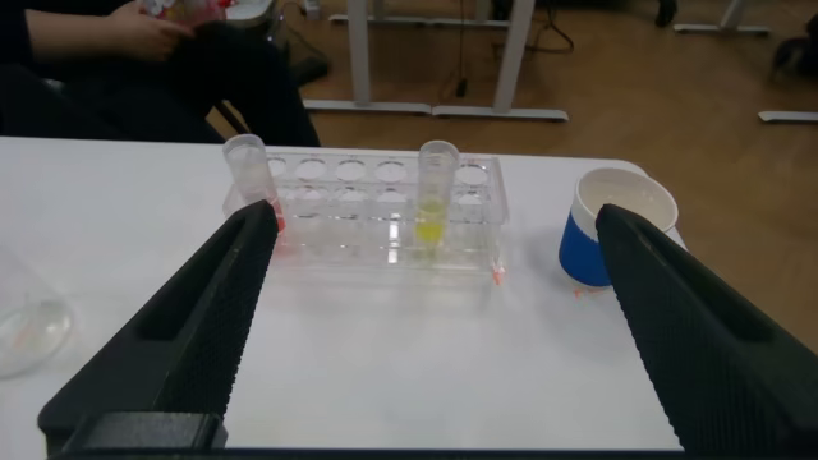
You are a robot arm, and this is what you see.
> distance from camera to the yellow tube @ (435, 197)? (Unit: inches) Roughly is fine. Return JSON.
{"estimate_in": 13}
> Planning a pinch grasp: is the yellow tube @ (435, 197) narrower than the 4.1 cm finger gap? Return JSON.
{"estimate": true}
